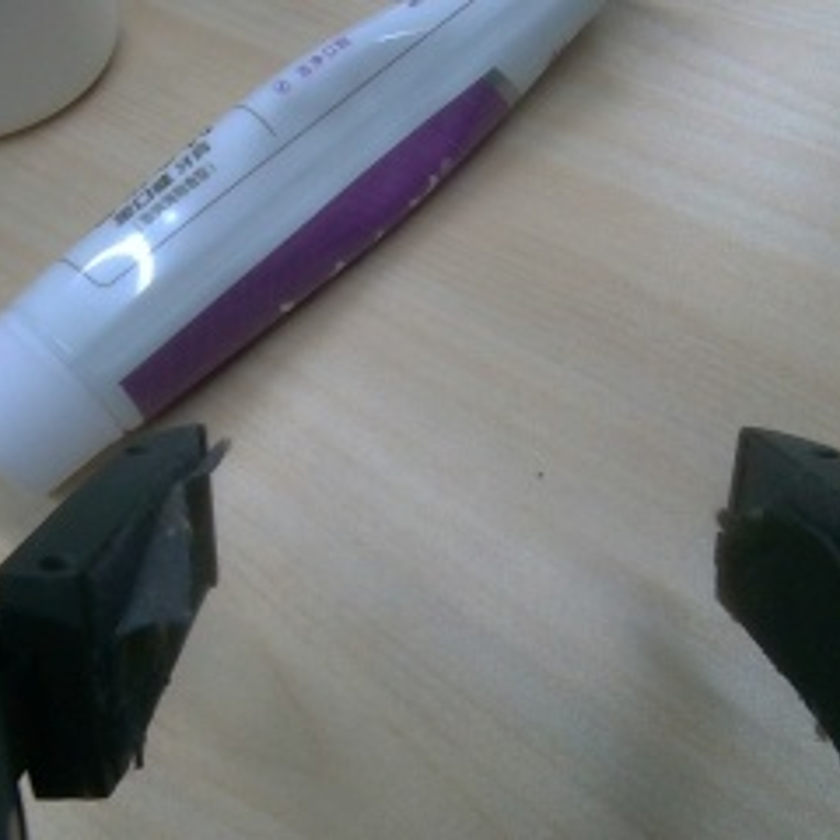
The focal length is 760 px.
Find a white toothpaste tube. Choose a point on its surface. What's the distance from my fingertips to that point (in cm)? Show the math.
Where the fingertips would meet: pixel (457, 463), depth ≈ 11.2 cm
White toothpaste tube: pixel (330, 152), depth ≈ 14.8 cm
Ahead = object depth − fingertip depth = 14.8 − 11.2 = 3.6 cm
Right of the fingertips ≈ -2.2 cm
Down from the fingertips ≈ -5.8 cm
Straight-line distance = √(ahead² + right² + down²) = √(3.6² + (-2.2)² + (-5.8)²) = 7.2 cm
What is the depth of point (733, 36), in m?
0.19
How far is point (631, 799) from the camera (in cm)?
11.1
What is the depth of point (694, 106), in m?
0.18
